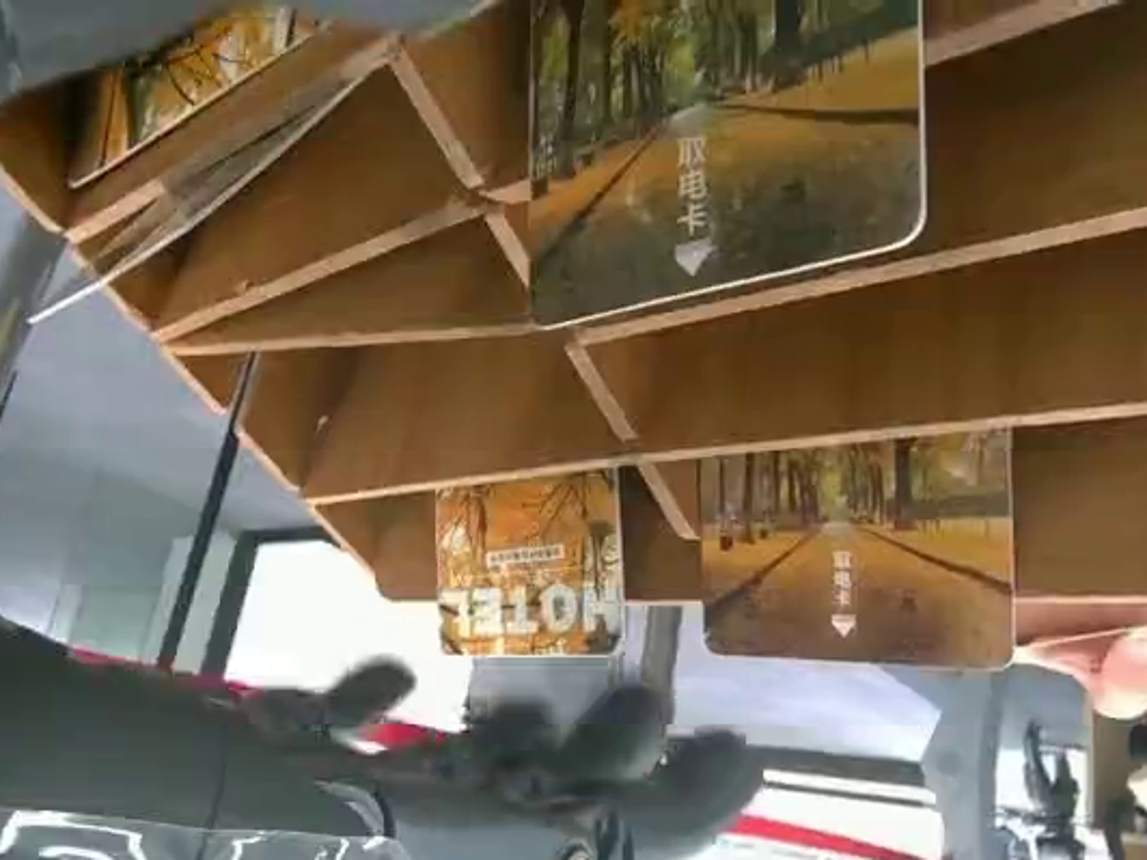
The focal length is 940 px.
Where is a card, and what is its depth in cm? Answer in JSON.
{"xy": [854, 550], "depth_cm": 15.4}
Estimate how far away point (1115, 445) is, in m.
0.138
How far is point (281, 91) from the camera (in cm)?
13.9
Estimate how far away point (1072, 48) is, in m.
0.111
